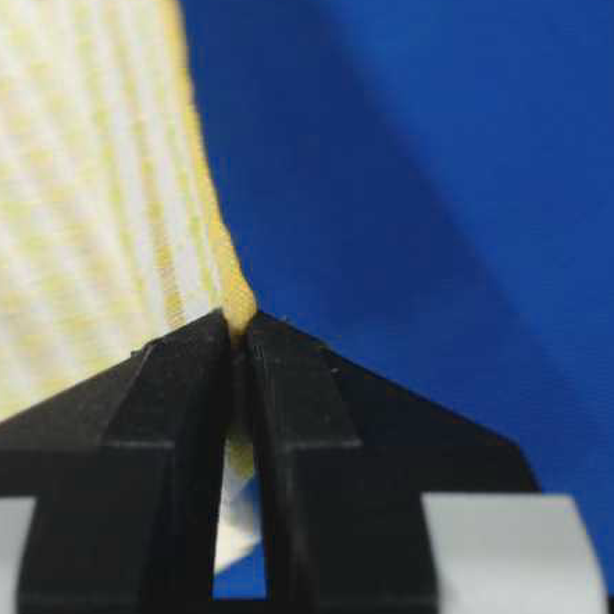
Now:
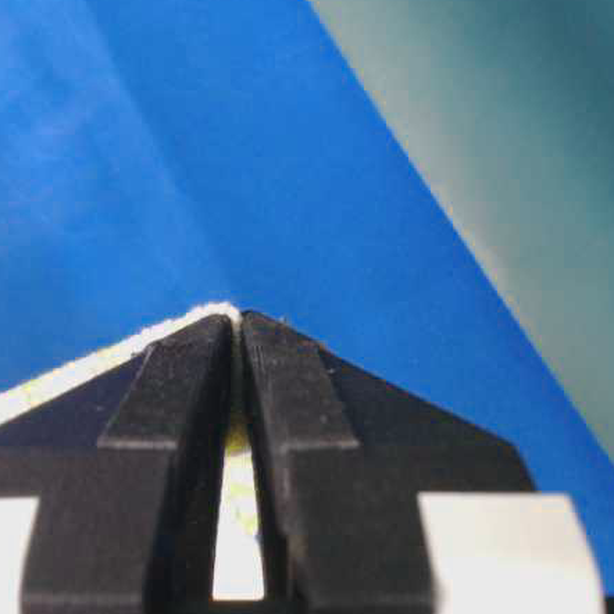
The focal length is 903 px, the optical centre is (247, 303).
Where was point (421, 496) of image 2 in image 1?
on the gripper
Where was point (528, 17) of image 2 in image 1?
out of view
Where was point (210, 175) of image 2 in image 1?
out of view
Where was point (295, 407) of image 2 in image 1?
on the gripper
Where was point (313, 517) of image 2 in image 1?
on the gripper
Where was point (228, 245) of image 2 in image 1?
out of view
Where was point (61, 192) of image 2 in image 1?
out of view
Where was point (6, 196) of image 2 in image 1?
out of view
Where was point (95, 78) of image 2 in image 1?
out of view
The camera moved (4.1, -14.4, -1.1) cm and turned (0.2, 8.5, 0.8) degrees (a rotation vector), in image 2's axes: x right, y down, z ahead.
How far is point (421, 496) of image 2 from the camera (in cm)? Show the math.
Match in image 1: it moves with the camera, so can't triangulate
Estimated depth ≈ 7.8 cm
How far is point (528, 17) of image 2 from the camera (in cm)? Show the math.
Match in image 1: out of view, so can't triangulate
Estimated depth ≈ 34.7 cm
